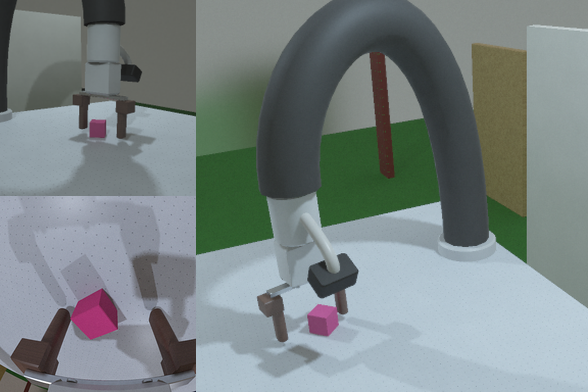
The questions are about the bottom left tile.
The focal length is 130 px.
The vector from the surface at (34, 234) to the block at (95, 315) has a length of 0.086 m.
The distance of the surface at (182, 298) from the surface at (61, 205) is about 0.137 m.
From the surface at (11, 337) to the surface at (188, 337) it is 0.272 m.
